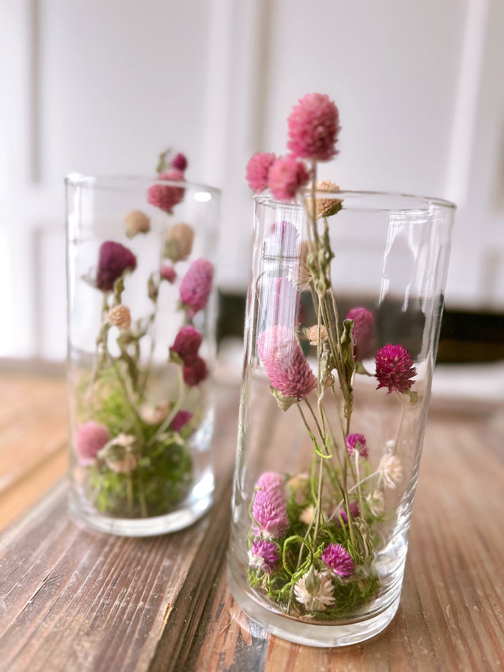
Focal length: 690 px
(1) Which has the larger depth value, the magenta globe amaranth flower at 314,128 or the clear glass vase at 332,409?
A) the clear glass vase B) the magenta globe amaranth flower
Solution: A) the clear glass vase
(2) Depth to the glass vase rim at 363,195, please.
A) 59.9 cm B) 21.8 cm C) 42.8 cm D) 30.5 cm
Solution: D) 30.5 cm
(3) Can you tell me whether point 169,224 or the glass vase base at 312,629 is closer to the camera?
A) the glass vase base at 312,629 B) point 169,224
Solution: A) the glass vase base at 312,629
